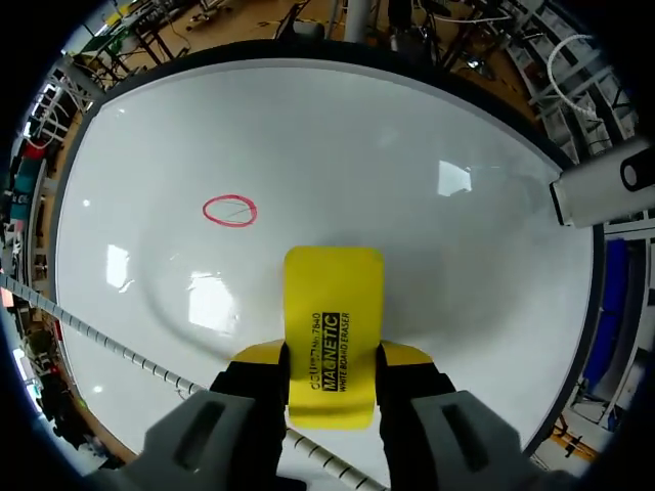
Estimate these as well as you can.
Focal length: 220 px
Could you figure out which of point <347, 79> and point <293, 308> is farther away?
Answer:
Probably point <347, 79>.
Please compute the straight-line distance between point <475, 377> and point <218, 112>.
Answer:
Approximately 320 mm.
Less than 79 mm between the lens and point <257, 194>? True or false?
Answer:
False
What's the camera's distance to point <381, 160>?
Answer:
Estimated at 139 mm.
